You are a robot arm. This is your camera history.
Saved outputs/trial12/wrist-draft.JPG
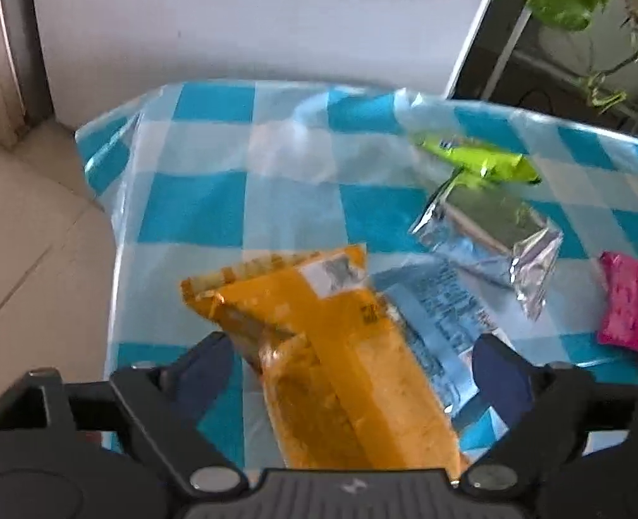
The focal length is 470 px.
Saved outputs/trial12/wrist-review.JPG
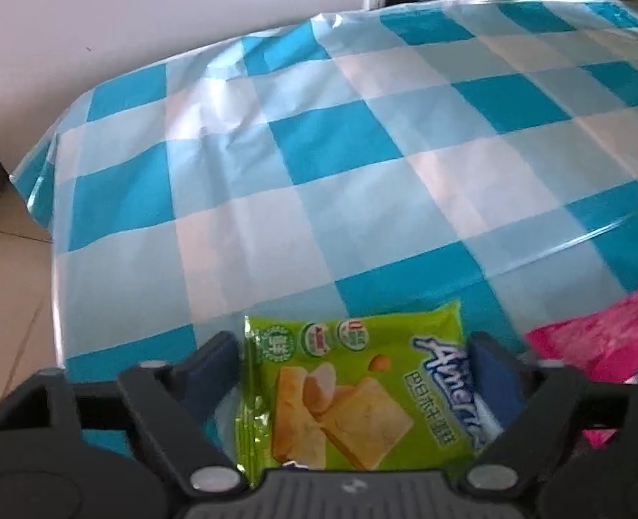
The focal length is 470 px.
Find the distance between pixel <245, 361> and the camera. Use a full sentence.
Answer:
The depth at pixel <245, 361> is 0.146 m.
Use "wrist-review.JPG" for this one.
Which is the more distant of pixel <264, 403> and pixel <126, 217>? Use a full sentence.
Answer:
Measured from the camera, the farther of pixel <264, 403> and pixel <126, 217> is pixel <126, 217>.
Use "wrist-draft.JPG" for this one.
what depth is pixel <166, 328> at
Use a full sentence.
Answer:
Pixel <166, 328> appears at a camera distance of 0.208 m.
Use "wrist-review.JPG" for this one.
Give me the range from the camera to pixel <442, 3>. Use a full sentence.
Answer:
Measured from the camera, pixel <442, 3> is 0.339 m away.
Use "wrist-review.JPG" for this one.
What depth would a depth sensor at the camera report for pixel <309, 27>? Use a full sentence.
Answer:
The z-distance from the camera to pixel <309, 27> is 0.315 m.
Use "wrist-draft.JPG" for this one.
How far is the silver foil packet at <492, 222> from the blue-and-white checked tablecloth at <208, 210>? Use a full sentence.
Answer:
The actual distance between the silver foil packet at <492, 222> and the blue-and-white checked tablecloth at <208, 210> is close to 0.155 m.
